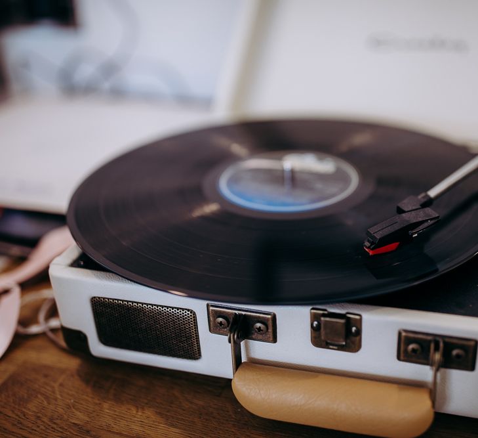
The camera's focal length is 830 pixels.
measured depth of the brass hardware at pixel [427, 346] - 47.2 centimeters
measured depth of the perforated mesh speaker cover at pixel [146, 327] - 52.4 centimeters
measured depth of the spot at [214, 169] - 64.8 centimeters
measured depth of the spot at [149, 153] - 68.6 centimeters
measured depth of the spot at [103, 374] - 55.6 centimeters
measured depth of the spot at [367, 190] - 59.8 centimeters
